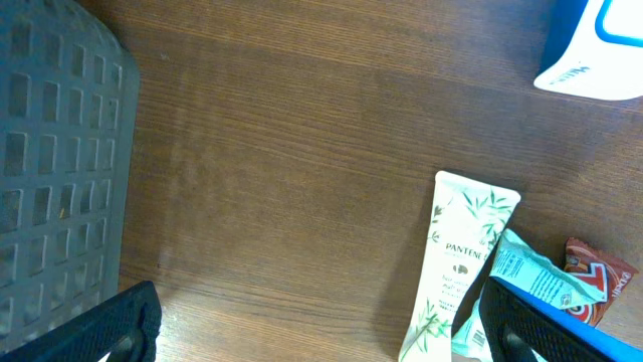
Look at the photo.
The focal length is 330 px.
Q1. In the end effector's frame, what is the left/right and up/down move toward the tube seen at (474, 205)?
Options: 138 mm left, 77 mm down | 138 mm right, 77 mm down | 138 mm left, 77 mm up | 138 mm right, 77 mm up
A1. 138 mm right, 77 mm down

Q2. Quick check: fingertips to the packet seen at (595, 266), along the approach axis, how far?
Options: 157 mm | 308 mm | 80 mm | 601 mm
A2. 157 mm

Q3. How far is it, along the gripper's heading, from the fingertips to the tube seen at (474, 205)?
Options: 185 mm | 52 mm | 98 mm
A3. 185 mm

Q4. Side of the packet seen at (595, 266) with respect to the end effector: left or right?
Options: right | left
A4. right

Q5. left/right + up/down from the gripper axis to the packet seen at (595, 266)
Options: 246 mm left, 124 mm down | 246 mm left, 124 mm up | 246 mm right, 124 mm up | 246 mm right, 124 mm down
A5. 246 mm right, 124 mm down

